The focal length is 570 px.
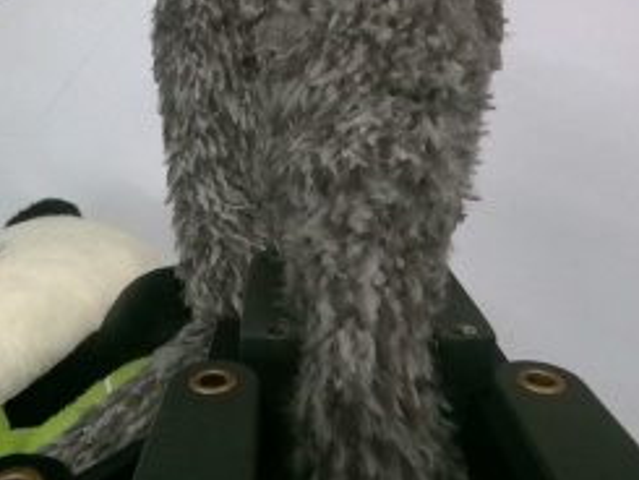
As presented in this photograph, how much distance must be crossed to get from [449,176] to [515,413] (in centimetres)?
3.2

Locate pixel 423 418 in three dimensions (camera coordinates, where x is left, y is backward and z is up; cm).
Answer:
(-1.3, -7.4, -2.3)

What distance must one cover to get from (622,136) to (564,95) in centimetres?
3.3

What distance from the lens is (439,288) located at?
0.08m

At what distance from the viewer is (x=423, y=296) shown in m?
0.08

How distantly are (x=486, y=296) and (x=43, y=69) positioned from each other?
0.33 m

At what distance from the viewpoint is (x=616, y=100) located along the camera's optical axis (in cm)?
25.7

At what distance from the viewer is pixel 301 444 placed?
0.07 meters

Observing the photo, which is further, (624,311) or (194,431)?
(624,311)

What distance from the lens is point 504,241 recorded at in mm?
242

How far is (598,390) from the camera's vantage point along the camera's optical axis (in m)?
0.21

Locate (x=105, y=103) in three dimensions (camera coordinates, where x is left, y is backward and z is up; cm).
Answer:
(13.5, -35.3, 8.6)

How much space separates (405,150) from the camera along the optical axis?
0.08m

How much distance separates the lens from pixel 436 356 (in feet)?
0.25

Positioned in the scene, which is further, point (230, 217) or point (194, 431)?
point (230, 217)

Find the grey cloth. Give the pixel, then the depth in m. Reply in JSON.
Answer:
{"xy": [332, 168], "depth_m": 0.079}

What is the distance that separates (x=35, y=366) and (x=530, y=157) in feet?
0.70

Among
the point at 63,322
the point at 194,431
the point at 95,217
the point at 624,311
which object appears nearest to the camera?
the point at 194,431
